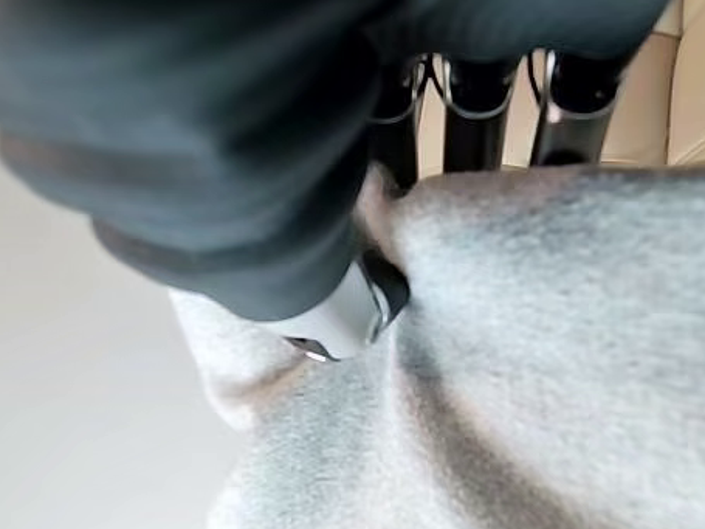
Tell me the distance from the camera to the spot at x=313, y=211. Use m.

0.067

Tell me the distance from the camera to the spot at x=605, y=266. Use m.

0.102

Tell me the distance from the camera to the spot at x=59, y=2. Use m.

0.042

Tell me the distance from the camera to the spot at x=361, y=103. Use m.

0.067

